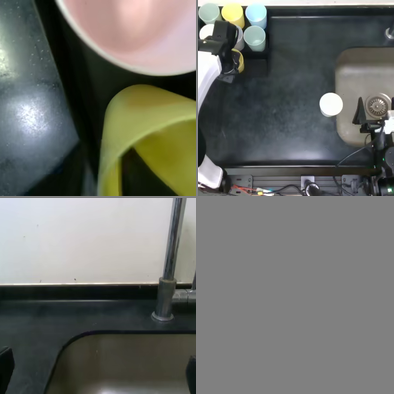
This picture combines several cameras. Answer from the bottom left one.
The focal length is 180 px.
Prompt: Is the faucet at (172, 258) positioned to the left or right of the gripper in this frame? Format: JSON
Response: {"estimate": "right"}

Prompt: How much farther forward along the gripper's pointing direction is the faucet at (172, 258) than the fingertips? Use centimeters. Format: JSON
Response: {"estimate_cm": 28.3}

